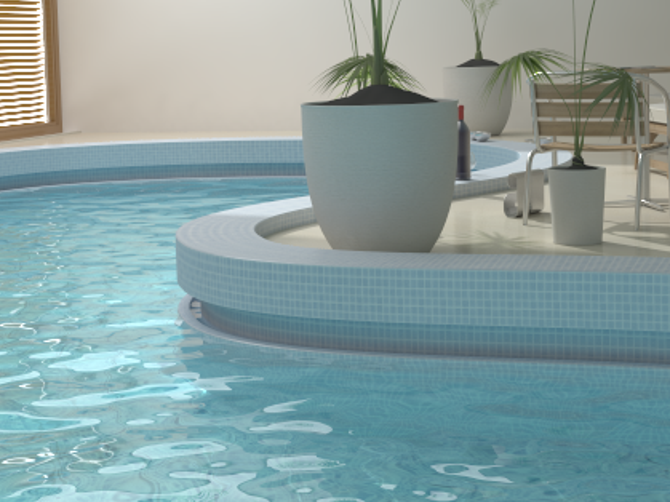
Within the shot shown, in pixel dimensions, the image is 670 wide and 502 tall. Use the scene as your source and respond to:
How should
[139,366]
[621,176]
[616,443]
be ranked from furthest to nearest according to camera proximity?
[621,176], [139,366], [616,443]

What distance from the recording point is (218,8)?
1484cm

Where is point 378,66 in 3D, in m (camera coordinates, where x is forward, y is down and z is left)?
(5.91, -0.77, -0.18)

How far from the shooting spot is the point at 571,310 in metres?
5.03

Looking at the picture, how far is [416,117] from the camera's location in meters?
5.65

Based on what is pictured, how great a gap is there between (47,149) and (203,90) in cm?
330

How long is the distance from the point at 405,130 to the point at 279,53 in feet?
30.4

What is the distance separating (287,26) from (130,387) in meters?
10.2

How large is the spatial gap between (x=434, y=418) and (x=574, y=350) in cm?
94

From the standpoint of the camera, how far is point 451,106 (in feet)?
19.0

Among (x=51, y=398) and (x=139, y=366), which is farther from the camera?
(x=139, y=366)

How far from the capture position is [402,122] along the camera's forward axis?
18.5 ft

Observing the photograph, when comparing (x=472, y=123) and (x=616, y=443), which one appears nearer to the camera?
(x=616, y=443)

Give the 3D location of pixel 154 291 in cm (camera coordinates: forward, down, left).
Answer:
(674, 19, 86)

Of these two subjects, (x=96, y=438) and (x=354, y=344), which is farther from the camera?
(x=354, y=344)

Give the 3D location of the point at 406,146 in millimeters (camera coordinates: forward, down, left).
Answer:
(5657, -419, -285)

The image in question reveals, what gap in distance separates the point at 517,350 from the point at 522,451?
1.20 m

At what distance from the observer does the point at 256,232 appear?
6.47 m

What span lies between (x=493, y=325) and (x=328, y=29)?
9.77 m

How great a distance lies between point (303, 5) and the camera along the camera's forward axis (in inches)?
573

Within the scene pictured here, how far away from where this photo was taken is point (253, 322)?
562 cm

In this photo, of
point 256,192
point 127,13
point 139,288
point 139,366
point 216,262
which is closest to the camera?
point 139,366

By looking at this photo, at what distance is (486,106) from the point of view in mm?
12976
